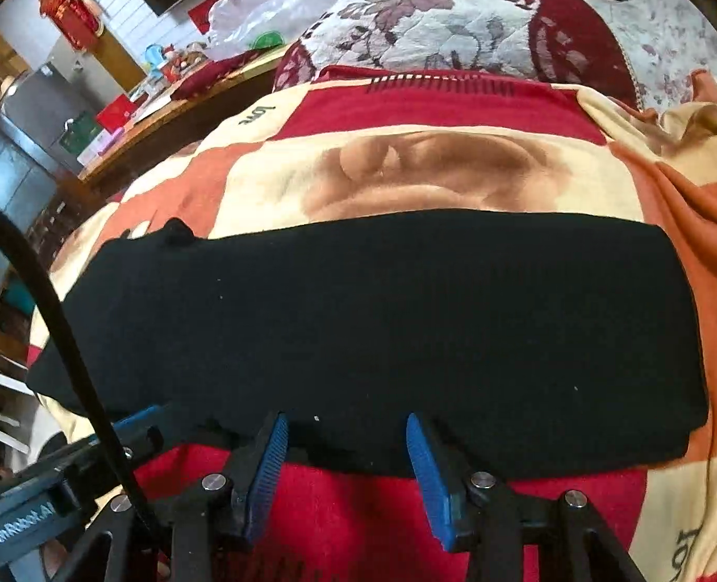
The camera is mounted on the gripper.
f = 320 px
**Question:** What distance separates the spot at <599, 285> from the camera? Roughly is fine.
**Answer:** 0.12m or so.

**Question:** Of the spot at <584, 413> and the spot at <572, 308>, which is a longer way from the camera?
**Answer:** The spot at <572, 308> is further away.

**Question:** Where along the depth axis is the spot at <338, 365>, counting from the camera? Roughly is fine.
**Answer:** It's roughly 0.13m from the lens.

